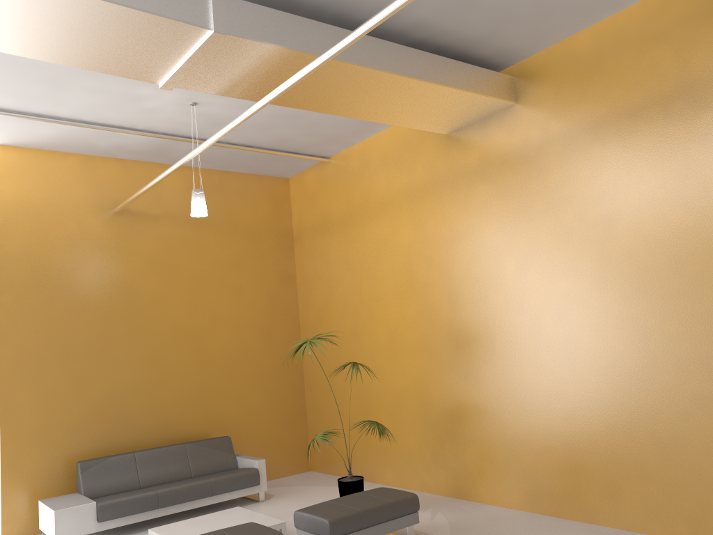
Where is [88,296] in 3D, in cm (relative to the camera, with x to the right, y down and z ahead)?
(-332, 36, 766)

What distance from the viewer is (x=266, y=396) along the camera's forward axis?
8.94m

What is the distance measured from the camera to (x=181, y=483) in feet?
22.9

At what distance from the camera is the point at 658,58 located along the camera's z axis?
5.18m

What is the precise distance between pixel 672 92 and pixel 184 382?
6535 mm

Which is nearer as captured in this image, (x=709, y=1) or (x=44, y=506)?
(x=709, y=1)

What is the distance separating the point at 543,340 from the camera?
6.03 metres

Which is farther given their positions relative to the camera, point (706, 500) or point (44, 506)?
point (44, 506)

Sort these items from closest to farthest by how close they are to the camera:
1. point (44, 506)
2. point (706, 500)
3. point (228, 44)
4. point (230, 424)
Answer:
point (228, 44) → point (706, 500) → point (44, 506) → point (230, 424)

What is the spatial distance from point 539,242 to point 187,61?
3.64 meters

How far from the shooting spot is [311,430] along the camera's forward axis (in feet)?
30.2

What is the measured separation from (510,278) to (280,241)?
420 centimetres

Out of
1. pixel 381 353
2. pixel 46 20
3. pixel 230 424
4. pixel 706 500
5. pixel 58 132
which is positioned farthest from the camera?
pixel 230 424

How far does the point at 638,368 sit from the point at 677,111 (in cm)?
217

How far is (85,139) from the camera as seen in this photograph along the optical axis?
7.38 meters

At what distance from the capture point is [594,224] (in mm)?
5614

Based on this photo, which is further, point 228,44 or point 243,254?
point 243,254

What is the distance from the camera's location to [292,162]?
8980mm

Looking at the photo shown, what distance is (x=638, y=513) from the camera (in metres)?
5.27

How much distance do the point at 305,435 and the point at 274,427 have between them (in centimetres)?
55

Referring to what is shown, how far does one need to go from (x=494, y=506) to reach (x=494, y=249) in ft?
8.82

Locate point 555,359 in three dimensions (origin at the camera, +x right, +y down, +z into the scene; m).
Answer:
(1.91, 0.89, 5.93)

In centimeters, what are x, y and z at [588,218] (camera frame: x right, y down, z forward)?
(213, -45, 567)
